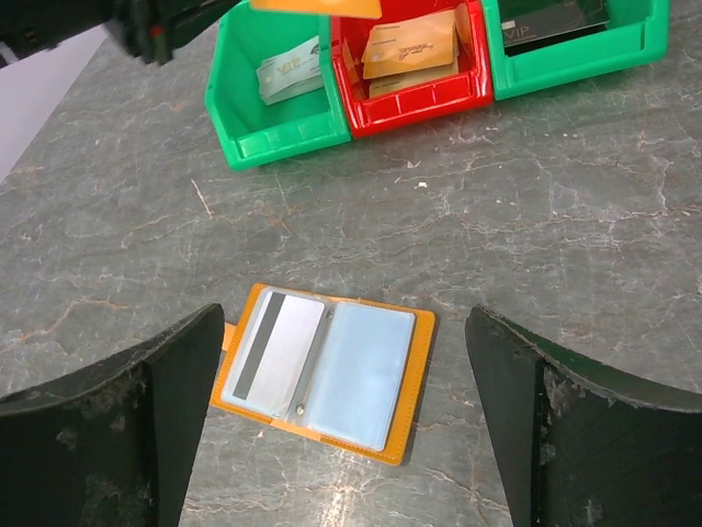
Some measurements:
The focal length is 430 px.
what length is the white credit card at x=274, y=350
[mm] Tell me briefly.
Approximately 91mm.
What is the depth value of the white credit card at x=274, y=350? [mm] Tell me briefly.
Close to 327mm.
